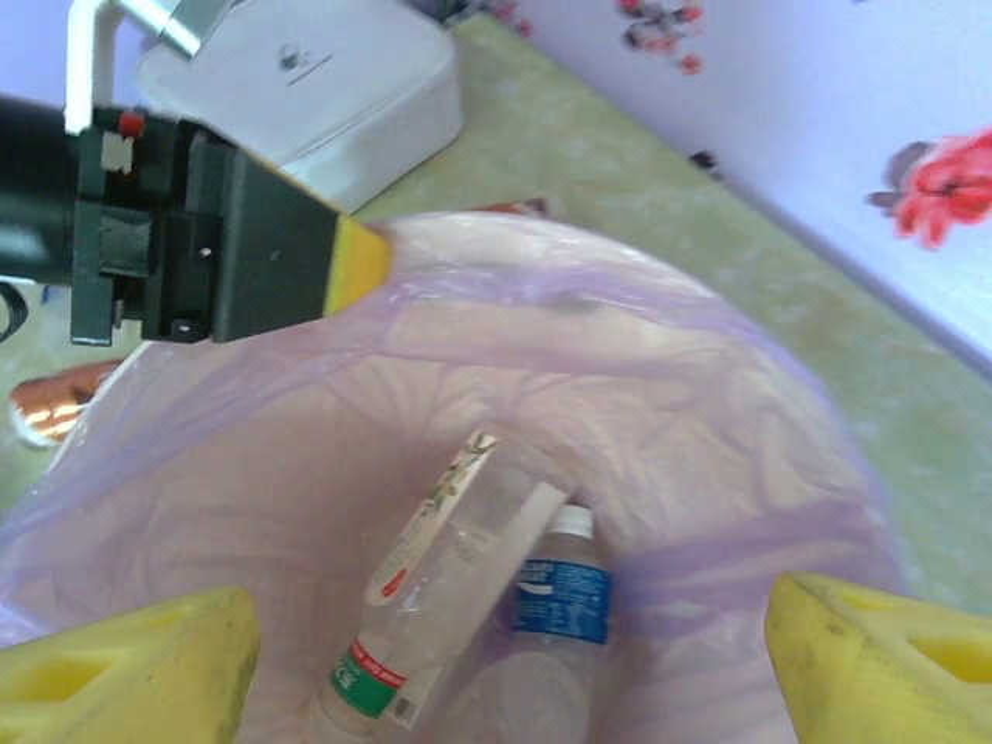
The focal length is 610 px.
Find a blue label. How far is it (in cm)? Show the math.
Position in the image: (563, 597)
Edges: (516, 593), (608, 606)
Span in pixels = sqrt((608 - 516)^2 + (606 - 593)^2) = 93 px
Real span ≈ 6.1 cm
Depth = focal length * real span / span in pixels = 610 * 6.1 / 93 = 40.0 cm
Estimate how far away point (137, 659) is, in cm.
6.4
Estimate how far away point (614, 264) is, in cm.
22.4
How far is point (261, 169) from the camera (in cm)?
18.1
